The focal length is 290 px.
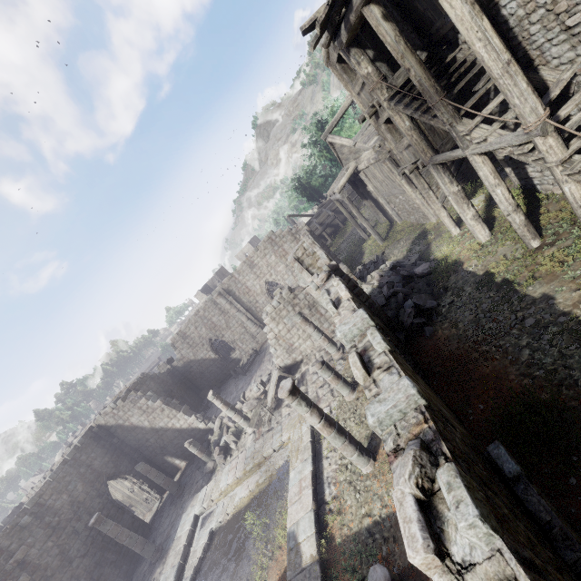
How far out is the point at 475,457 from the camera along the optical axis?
3848mm

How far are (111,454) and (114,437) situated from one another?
1.10m

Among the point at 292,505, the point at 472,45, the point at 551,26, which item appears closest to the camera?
the point at 472,45

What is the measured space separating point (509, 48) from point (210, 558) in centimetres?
2062

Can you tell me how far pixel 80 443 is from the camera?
1895 centimetres

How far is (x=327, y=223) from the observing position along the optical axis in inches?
1470

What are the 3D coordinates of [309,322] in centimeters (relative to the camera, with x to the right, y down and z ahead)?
(97, 167, 1507)

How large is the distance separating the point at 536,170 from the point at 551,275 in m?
4.35

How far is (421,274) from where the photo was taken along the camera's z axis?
43.9 feet

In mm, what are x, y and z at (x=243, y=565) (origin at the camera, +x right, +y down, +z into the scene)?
(-1712, 10059, 10641)

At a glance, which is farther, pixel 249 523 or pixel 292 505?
pixel 249 523

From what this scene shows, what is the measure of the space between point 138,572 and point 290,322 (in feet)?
52.0

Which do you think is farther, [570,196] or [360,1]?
[360,1]

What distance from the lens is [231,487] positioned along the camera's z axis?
562 inches

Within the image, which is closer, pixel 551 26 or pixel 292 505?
pixel 551 26

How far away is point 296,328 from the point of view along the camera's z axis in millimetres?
18281

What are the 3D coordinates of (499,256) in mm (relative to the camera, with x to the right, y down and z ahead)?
(7372, -1199, 10234)

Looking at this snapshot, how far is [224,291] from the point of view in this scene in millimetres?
27250

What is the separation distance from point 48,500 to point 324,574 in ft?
55.4

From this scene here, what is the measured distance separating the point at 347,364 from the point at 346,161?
1566 centimetres

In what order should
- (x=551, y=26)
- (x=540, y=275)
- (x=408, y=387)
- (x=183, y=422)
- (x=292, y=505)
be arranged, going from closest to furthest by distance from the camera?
(x=408, y=387)
(x=551, y=26)
(x=540, y=275)
(x=292, y=505)
(x=183, y=422)

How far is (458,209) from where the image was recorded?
11.3 metres

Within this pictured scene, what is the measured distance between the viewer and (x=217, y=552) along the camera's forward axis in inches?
483
